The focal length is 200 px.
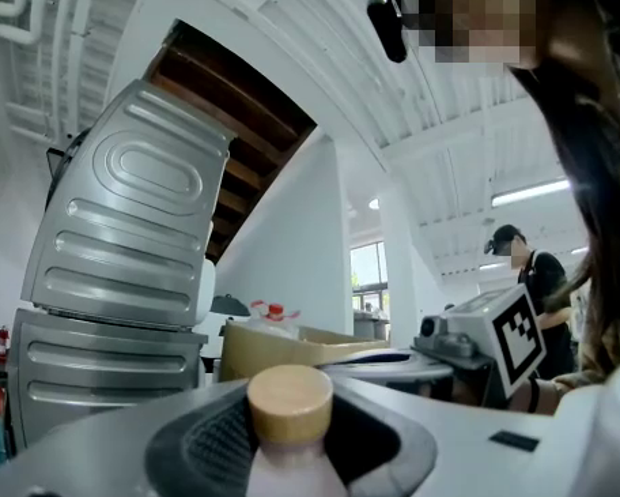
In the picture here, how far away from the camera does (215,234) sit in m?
1.90

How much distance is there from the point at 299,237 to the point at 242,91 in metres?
1.12

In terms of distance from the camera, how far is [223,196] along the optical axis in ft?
5.60

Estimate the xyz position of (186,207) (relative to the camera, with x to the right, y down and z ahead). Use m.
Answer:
(-0.384, -0.138, 0.585)

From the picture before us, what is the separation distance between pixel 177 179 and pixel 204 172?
0.367 ft

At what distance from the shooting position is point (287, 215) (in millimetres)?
1693

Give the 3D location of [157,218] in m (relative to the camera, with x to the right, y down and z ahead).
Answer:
(-0.434, -0.098, 0.502)

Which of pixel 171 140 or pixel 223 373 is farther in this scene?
pixel 223 373

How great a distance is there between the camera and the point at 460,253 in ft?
14.50

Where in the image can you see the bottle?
[293, 481]

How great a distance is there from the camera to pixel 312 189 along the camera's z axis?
161.0 cm

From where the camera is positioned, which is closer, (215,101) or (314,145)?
(215,101)

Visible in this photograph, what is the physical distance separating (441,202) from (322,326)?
2.69m

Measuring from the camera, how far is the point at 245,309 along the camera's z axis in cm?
138.8

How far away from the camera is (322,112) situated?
4.575ft

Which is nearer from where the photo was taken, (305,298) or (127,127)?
(127,127)

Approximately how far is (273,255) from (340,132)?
44.12 inches

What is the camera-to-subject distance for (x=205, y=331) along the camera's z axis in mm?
1014
